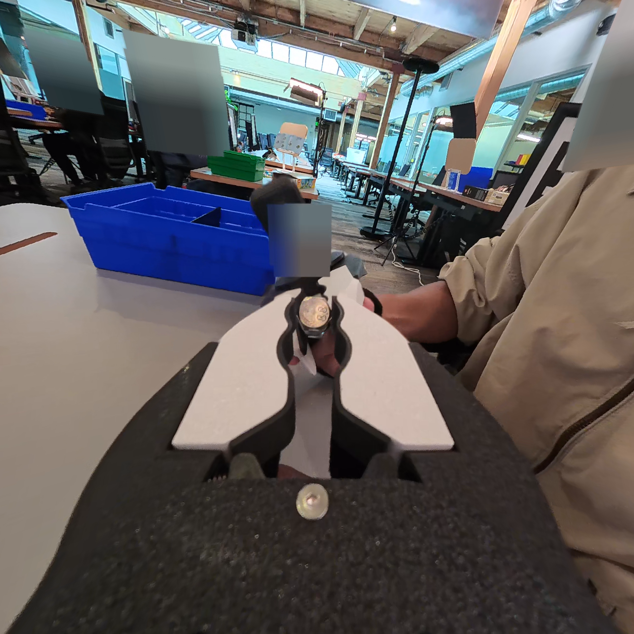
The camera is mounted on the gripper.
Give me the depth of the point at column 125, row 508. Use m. Its depth is about 0.052 m.
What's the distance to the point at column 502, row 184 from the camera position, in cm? I'd say 279.5 cm.
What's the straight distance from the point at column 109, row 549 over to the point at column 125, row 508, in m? I get 0.007 m.
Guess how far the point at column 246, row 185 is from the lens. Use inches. 62.4 in or so.
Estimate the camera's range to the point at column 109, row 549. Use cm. About 4.6 cm.
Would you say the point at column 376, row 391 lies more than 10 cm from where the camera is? No
